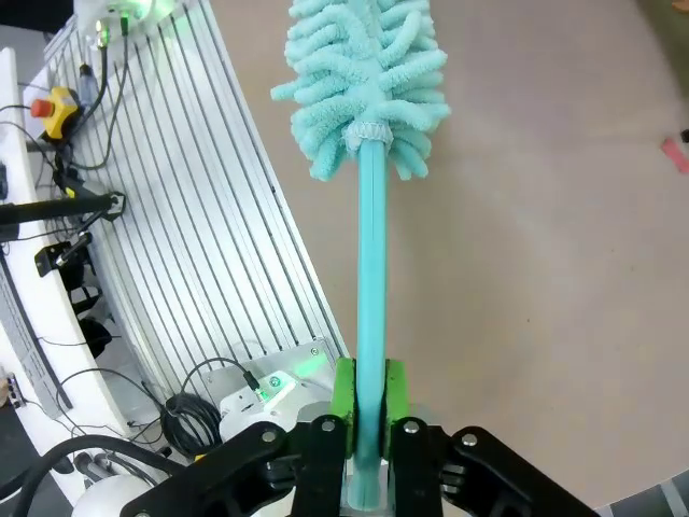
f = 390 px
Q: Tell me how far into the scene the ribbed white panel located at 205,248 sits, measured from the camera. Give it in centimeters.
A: 57.5
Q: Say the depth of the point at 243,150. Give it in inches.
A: 20.7
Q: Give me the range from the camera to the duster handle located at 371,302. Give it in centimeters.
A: 12.8
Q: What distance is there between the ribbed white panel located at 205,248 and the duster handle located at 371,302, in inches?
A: 19.8
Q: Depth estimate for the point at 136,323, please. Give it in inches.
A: 25.8
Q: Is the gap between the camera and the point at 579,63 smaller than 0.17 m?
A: no
